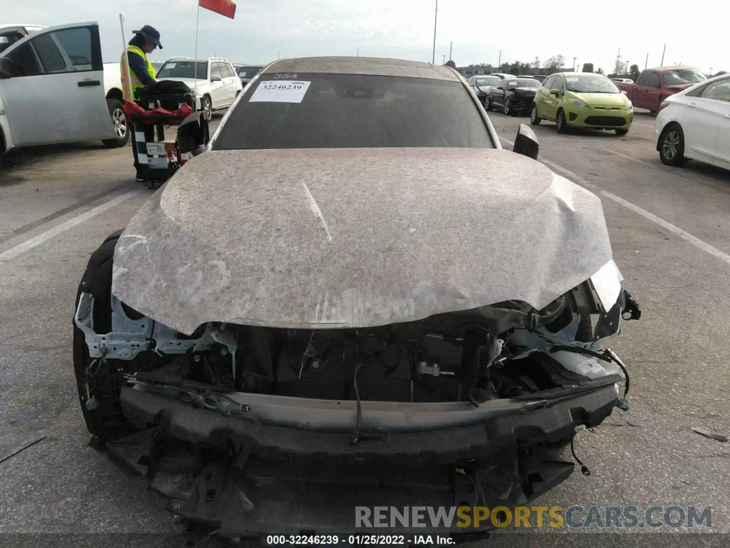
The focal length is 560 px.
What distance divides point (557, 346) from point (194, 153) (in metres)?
2.67

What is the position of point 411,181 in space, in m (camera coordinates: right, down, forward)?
(0.21, -0.42, 2.53)

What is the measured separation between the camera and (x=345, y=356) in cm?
201

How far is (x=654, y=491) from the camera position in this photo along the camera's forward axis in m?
2.43

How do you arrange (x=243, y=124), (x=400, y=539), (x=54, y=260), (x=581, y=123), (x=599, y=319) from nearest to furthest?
(x=400, y=539), (x=599, y=319), (x=243, y=124), (x=54, y=260), (x=581, y=123)

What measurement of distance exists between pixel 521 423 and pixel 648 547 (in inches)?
32.2

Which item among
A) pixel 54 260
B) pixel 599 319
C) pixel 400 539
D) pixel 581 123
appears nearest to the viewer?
pixel 400 539

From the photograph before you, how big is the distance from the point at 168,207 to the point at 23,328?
212cm

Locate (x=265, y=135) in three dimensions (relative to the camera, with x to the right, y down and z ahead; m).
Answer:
(-0.59, -0.82, 3.37)

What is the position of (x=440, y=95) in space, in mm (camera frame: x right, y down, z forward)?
(506, -1197, 3783)

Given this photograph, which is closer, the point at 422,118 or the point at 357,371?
the point at 357,371

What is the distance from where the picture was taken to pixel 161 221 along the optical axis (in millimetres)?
2176

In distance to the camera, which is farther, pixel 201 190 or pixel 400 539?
pixel 201 190

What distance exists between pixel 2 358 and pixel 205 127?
1923 mm

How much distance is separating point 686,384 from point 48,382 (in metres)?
3.60

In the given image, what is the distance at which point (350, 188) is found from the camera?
2418 millimetres

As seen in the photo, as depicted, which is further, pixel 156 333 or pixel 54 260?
pixel 54 260

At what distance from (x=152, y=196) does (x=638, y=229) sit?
554 cm

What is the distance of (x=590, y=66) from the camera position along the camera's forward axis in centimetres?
6800

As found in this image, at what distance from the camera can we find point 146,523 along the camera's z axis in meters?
2.18

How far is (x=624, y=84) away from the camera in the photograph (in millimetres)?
22188

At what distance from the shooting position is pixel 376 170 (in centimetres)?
269

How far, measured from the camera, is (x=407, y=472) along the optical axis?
1966 mm
